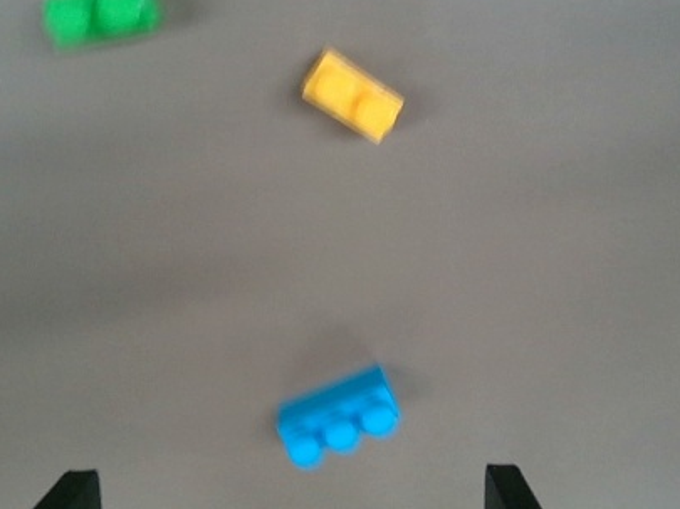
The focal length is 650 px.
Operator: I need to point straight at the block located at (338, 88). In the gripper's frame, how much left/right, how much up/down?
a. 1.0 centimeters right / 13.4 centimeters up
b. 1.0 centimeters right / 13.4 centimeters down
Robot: a. 1.0 centimeters right / 13.4 centimeters up
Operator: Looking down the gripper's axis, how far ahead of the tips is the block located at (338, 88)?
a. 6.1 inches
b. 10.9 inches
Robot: b. 10.9 inches
